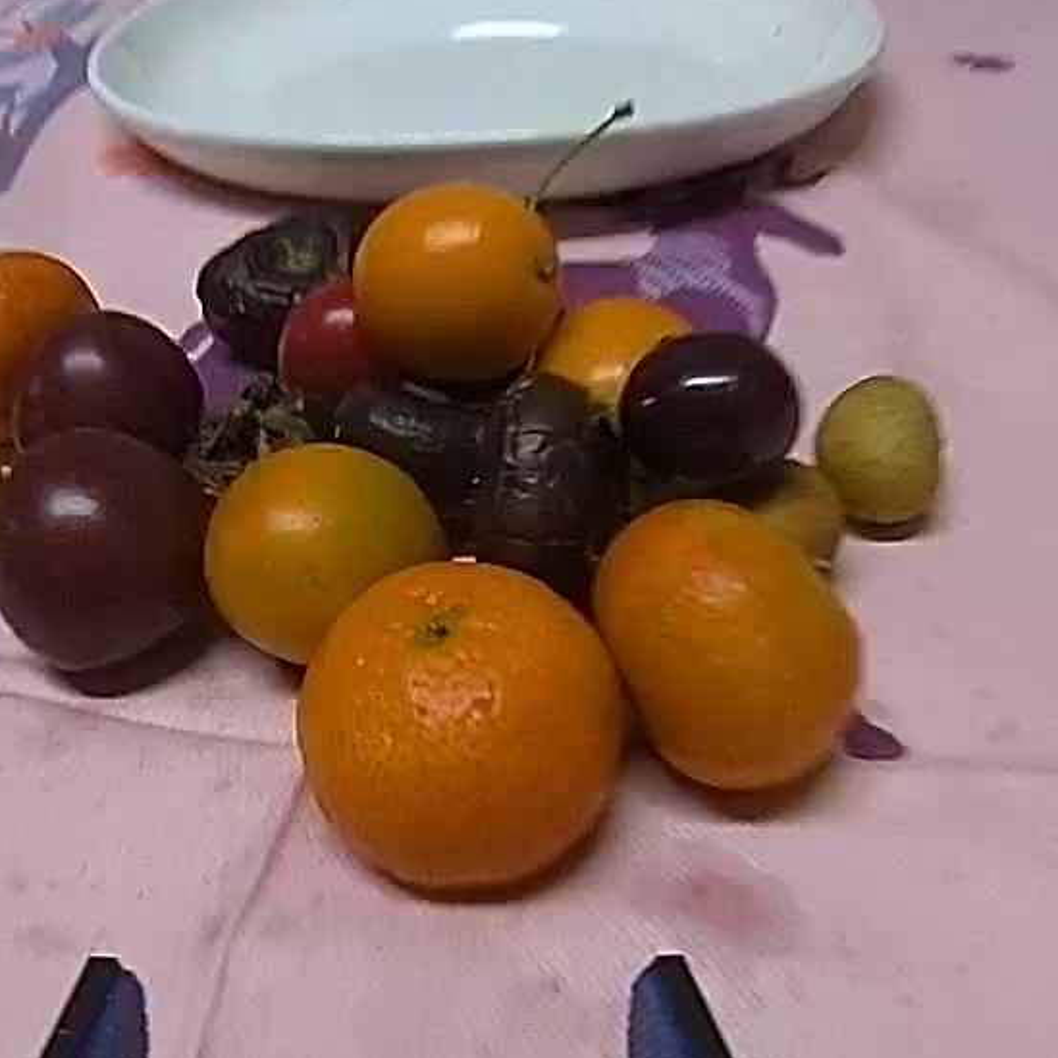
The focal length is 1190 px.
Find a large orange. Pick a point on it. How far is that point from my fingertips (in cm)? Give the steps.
Where the fingertips would meet: at (400, 1013), depth ≈ 12.9 cm
Large orange: at (463, 700), depth ≈ 15.3 cm
Ahead = object depth − fingertip depth = 15.3 − 12.9 = 2.4 cm
Right of the fingertips ≈ 0.8 cm
Down from the fingertips ≈ -3.5 cm
Distance = √(ahead² + right² + down²) = √(2.4² + 0.8² + (-3.5)²) = 4.3 cm
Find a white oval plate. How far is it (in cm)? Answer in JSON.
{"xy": [345, 64], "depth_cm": 38.6}
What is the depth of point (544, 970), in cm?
15.7
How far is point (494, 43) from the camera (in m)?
0.387
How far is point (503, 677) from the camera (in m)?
0.153
